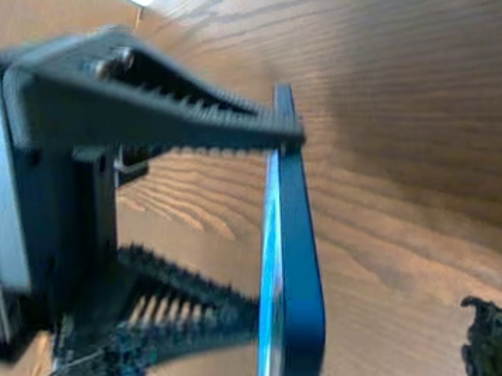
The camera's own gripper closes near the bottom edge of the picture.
| planar TCP move to the phone seen at [292, 278] (inches) | right 0.0 and up 0.9 |
